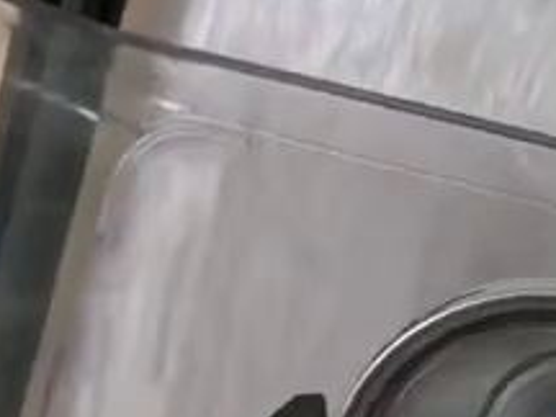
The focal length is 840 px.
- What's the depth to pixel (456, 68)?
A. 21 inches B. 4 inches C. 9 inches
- C. 9 inches
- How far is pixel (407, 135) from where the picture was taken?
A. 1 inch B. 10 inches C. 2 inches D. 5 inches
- B. 10 inches
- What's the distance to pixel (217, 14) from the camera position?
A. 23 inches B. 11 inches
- B. 11 inches
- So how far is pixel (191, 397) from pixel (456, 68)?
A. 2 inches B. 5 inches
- B. 5 inches
